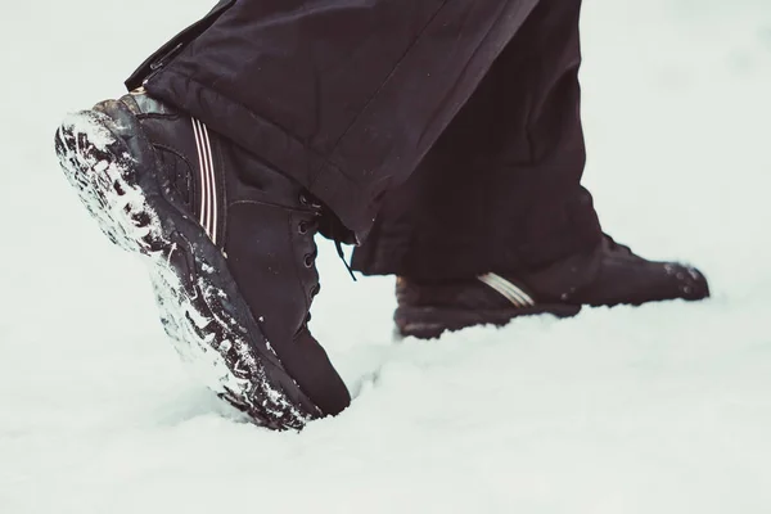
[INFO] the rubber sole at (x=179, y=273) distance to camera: 100.9 centimetres
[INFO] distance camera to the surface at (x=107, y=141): 98.2 centimetres
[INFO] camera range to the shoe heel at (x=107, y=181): 98.6 centimetres
